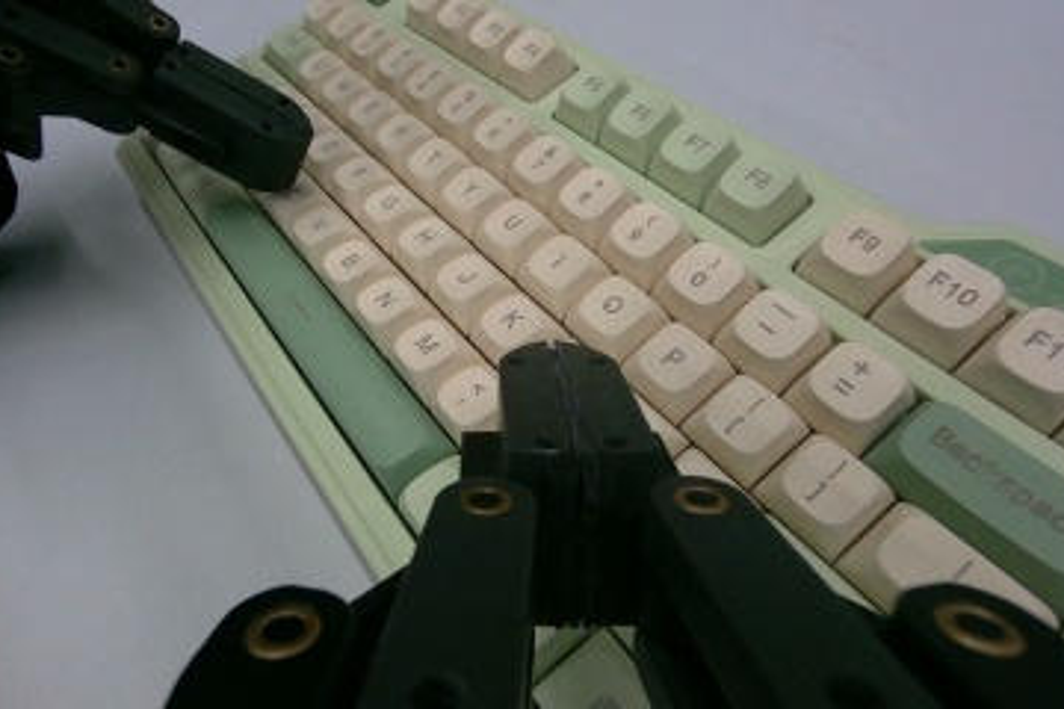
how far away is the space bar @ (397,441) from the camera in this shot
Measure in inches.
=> About 5.6 inches
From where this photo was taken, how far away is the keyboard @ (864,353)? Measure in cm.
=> About 12.4 centimetres
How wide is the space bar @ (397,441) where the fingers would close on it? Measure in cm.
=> About 1.7 centimetres
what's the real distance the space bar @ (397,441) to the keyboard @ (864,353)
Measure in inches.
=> About 3.8 inches
